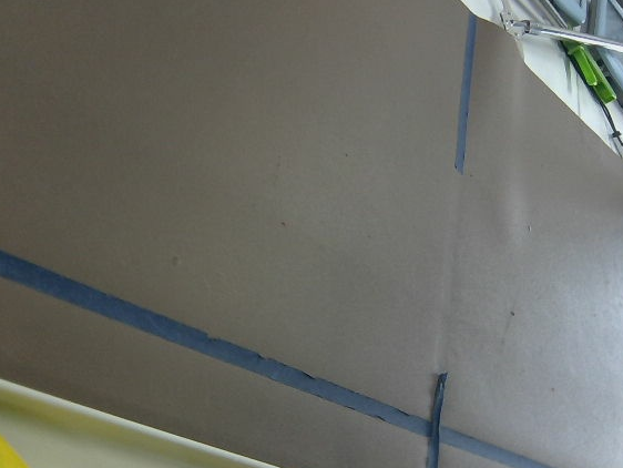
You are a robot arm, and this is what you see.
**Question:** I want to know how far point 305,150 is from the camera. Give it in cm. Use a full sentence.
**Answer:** Along the camera's viewing axis, point 305,150 is 32.7 cm out.

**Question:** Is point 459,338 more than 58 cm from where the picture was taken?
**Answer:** No.

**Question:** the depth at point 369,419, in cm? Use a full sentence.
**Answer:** In camera coordinates, point 369,419 has a depth of 30.1 cm.

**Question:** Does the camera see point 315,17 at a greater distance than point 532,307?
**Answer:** No.

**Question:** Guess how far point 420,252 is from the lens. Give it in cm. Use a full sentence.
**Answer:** From where the picture was taken, point 420,252 is about 36.8 cm away.

